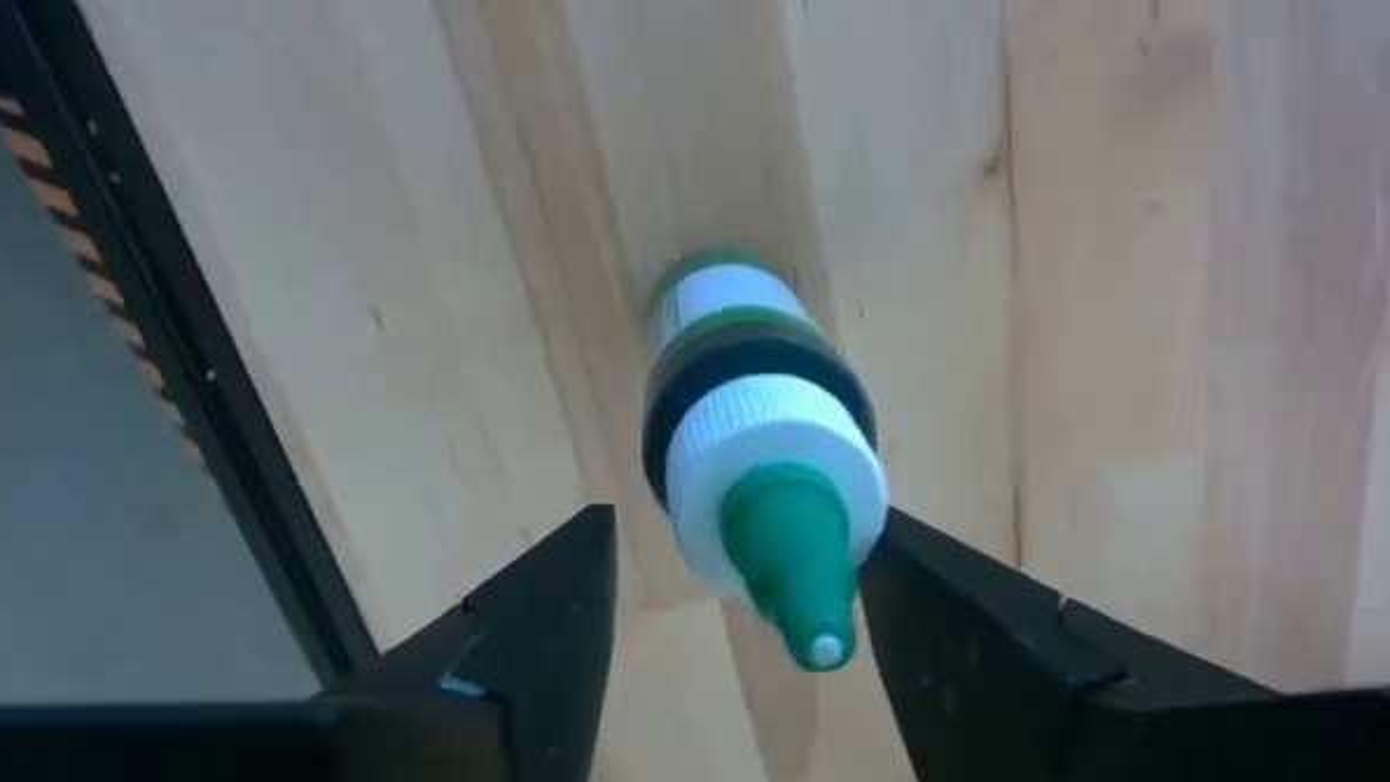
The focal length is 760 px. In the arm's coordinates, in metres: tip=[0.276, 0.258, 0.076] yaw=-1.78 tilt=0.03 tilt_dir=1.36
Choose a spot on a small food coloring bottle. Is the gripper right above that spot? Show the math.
Small food coloring bottle: pixel (760, 477)
Going straight down, the gripper lands at: (736, 376)
Error right in the picture ≈ -0.002 m
Error up in the picture ≈ 0.020 m (as if seen from straight overhead; perspective puts the point's pixel below the landing spot)
Picture right, in the arm's axes = (cos(yaw), sin(yaw)) = (cos(-1.78), sin(-1.78)) = (-0.208, -0.978)
Picture up, in the arm's axes = (-sin(yaw), cos(yaw)) = (0.978, -0.208)
Move = error right · picture right + error up · picture up = -0.002 · (-0.208, -0.978) + 0.020 · (0.978, -0.208) = (0.020, -0.002) m
Target = tip + move = (0.276, 0.258) + (0.020, -0.002) = (0.296, 0.256) m
Length of the move = √(0.020² + (-0.002)²) = 0.02010 m
Lined up (within 0.02 m)? 0.02010 ≥ 0.02, so no
